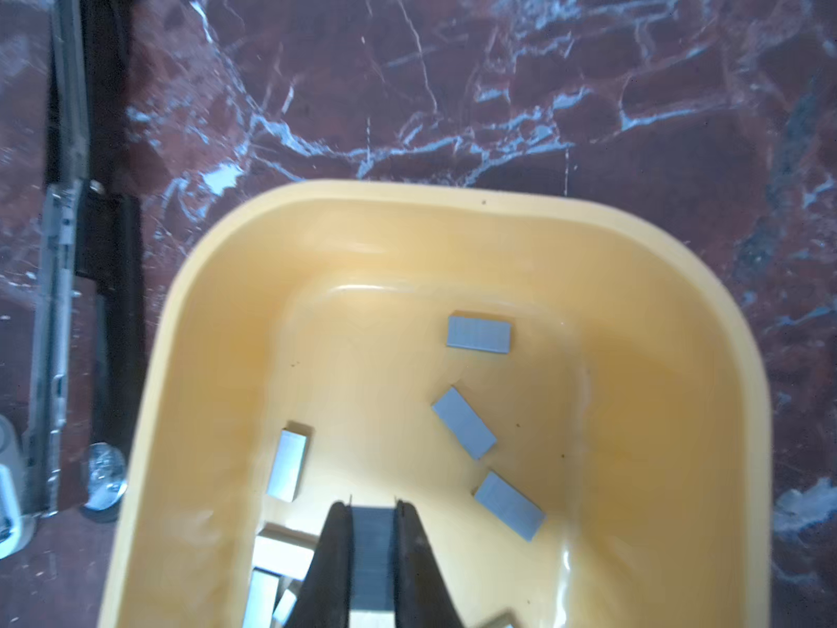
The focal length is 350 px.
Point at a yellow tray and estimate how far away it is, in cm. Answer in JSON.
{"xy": [316, 293], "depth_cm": 16.6}
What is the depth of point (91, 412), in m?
0.160
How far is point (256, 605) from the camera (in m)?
0.149
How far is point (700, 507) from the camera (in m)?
0.094
